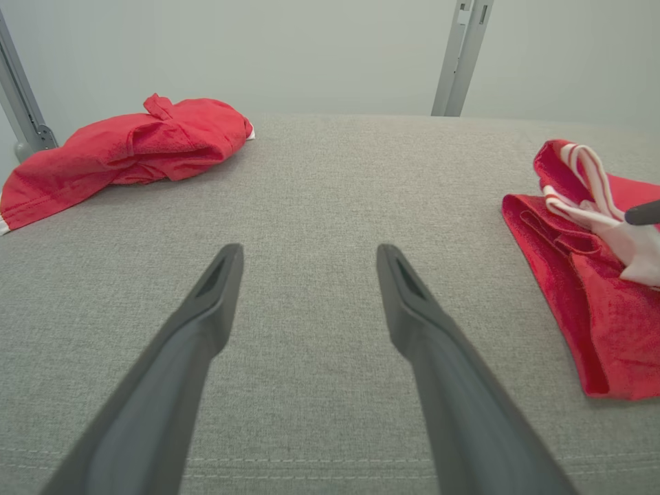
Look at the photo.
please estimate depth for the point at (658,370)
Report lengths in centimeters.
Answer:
Somewhere near 21.1 cm.
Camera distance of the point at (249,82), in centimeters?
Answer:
Estimated at 75.5 cm.
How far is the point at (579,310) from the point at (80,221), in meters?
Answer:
Roughly 0.391 m in a straight line.
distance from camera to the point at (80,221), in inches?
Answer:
It's roughly 10.8 in from the lens.
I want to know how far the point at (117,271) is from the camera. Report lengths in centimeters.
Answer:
Roughly 23.3 cm.
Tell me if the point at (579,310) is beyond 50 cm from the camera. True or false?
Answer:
false
